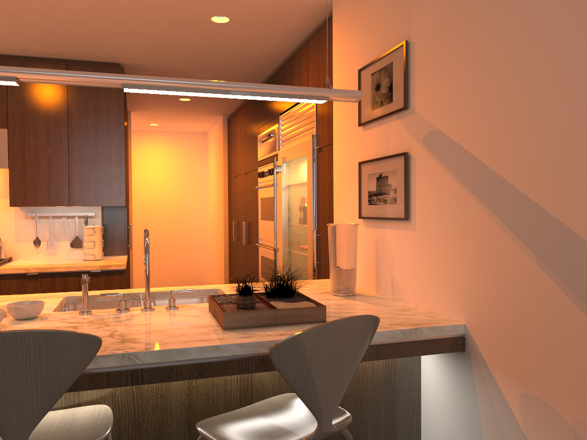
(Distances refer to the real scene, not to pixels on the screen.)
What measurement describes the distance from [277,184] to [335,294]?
2.08m

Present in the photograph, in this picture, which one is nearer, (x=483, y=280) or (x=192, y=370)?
(x=192, y=370)

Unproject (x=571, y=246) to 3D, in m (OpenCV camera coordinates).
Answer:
(0.77, 0.07, 1.40)

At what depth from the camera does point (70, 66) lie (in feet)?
13.7

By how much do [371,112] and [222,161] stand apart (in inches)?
180

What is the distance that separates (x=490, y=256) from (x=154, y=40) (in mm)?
3014

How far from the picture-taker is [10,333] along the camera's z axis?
124cm

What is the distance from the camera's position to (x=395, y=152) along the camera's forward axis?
234 cm

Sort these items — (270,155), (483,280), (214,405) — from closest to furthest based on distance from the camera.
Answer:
(483,280), (214,405), (270,155)

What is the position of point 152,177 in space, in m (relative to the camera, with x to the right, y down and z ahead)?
(-2.24, -0.67, 8.09)

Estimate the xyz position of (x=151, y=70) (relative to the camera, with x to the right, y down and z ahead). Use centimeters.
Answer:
(-128, -134, 455)

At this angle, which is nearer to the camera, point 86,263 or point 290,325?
point 290,325

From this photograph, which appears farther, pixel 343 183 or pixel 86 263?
pixel 86 263

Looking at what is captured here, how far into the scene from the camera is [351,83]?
2.81 meters

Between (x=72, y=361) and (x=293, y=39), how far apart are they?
3029 millimetres

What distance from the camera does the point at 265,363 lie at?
164 centimetres

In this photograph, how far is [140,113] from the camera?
661 cm

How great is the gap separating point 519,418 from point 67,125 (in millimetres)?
3909

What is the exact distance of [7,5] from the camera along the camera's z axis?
3.10 meters

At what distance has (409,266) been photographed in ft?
7.34

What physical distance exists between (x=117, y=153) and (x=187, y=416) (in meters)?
2.97

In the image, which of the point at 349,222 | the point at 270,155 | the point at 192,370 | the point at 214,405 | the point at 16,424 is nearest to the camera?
the point at 16,424

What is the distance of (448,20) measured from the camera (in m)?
1.94
